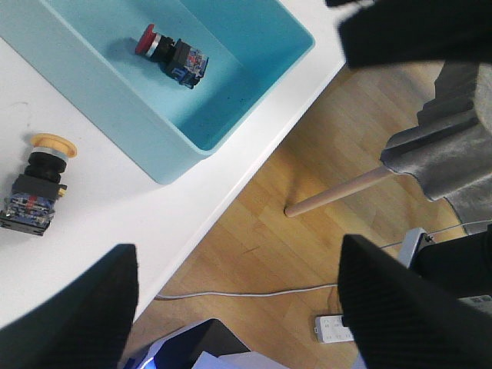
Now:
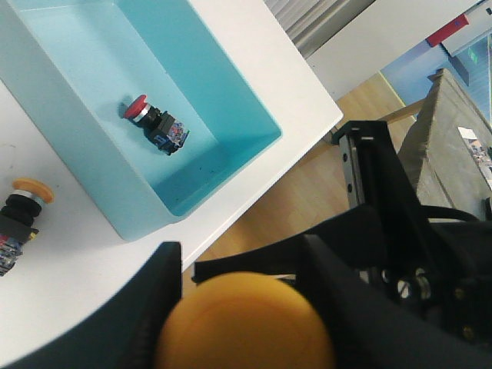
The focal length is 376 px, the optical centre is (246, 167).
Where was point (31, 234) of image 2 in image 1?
[61, 191]
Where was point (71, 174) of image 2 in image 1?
[91, 124]
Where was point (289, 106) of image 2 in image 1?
[319, 12]
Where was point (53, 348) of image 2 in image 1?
on the gripper
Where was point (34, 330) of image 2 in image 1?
hidden
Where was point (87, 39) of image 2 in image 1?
out of view
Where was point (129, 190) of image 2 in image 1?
[151, 130]
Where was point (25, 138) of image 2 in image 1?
[36, 93]
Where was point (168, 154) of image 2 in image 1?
[191, 87]
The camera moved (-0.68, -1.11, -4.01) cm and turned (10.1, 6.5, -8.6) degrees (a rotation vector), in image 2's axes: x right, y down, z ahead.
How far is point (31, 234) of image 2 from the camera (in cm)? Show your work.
Match in image 1: (61, 191)
Lens distortion: small
Corrected for the turn = (61, 191) rotated by (-10.1, -6.5, 8.6) degrees = (-7, 228)
Shift in x = -7 − 31 = -38 px
Pixels from centre = -7 − 246 = -253 px
Depth = (focal length × move right − pixels from centre × move ahead) / shift = (376 × (-0.68) − (-253) × (-4.01)) / (-38) = (-255.68 − 1014.53) / (-38) = -1270.21 / (-38) = 33.4 cm
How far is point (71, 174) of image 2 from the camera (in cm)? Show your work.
Match in image 1: (91, 124)
Lens distortion: small
Corrected for the turn = (91, 124) rotated by (-10.1, -6.5, 8.6) degrees = (44, 163)
Shift in x = 44 − 71 = -27 px
Pixels from centre = 44 − 246 = -202 px
Depth = (focal length × move right − pixels from centre × move ahead) / shift = (376 × (-0.68) − (-202) × (-4.01)) / (-27) = (-255.68 − 810.02) / (-27) = -1065.7 / (-27) = 39.5 cm
